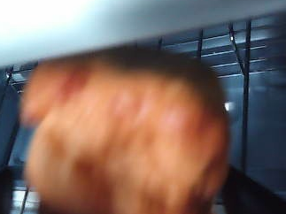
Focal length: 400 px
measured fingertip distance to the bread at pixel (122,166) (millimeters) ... 30
